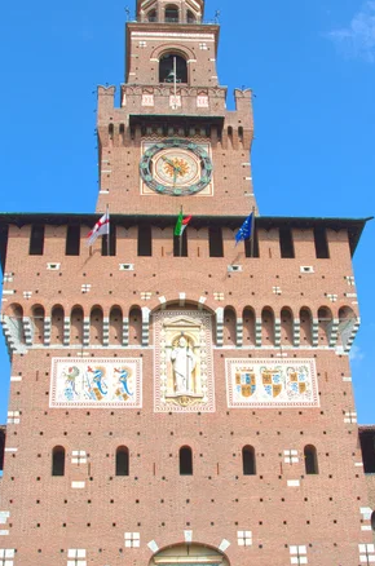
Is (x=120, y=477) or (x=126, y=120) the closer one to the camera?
(x=120, y=477)

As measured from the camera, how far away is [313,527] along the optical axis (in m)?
22.8

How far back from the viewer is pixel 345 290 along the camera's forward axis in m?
26.3

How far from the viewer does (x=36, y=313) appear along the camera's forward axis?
25361mm

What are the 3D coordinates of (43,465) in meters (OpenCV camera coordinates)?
(-3.79, 4.81, 23.17)

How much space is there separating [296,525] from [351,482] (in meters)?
1.95

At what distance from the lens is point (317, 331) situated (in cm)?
2563

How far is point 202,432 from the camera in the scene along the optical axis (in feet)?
78.4

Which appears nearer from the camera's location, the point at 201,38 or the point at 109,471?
the point at 109,471

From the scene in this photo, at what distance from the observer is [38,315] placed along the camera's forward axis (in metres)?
25.3

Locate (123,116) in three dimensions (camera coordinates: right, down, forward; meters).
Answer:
(-2.17, -5.64, 30.15)

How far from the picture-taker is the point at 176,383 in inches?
964

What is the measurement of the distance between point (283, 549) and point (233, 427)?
11.6ft

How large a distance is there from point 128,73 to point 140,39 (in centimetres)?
140

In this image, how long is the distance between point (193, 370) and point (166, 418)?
1.63 metres

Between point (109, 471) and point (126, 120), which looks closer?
point (109, 471)

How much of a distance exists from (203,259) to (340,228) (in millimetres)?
4527

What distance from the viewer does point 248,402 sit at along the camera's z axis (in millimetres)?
24426

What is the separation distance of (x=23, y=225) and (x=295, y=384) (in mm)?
9415

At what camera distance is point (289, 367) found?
25.1 metres

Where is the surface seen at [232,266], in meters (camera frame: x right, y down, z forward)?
(1.33, -0.48, 26.36)
